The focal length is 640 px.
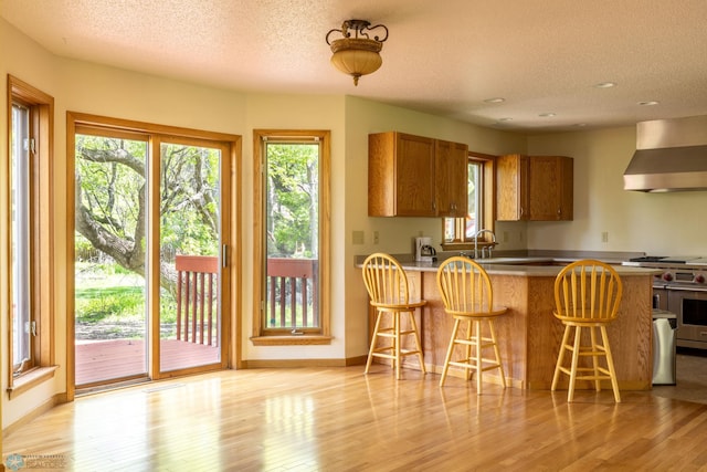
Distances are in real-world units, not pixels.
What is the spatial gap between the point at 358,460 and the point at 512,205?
15.3 feet

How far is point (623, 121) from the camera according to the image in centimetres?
673

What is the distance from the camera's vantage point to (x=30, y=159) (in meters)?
4.12

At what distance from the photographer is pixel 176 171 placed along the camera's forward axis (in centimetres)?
509

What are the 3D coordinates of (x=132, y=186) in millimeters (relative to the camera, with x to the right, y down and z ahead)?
(-1683, -378, 4844)

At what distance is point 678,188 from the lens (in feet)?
20.5

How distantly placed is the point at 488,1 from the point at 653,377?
3097 millimetres

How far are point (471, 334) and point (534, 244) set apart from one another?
3.43 m

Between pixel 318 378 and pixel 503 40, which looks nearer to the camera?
pixel 503 40

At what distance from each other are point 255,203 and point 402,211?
1281 mm

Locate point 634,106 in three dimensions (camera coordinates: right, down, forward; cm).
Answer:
(262, -120, 594)

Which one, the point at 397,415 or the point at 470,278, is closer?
the point at 397,415

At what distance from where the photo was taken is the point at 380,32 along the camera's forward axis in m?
3.78

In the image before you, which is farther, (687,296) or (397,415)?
(687,296)

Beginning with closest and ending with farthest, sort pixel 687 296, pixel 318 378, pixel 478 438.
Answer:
pixel 478 438
pixel 318 378
pixel 687 296

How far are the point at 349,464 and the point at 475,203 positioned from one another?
15.4 feet

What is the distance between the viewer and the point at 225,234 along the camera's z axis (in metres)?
5.37

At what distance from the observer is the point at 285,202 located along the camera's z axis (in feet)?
18.1

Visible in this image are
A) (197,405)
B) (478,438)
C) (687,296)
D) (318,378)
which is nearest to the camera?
(478,438)

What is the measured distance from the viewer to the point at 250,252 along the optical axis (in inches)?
213

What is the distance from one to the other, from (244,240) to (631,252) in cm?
435

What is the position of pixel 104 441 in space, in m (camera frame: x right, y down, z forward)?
(-1.35, 1.11, 3.45)

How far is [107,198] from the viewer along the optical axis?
15.4ft
